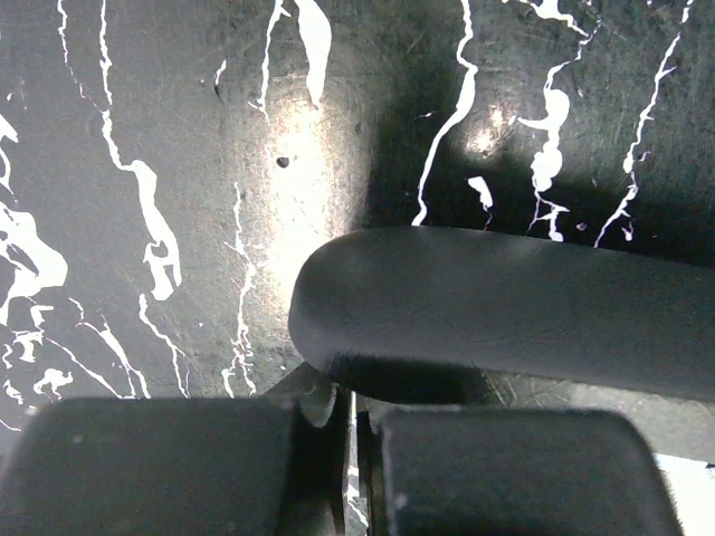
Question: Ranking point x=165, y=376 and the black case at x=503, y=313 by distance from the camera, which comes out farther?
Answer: point x=165, y=376

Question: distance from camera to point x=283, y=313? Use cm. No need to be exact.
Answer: 16 cm

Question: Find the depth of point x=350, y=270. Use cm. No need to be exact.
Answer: 10 cm

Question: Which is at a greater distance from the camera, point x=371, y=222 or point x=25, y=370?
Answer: point x=25, y=370

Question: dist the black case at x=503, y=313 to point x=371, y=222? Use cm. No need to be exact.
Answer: 7 cm

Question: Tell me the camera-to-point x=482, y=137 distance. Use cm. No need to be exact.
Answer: 13 cm

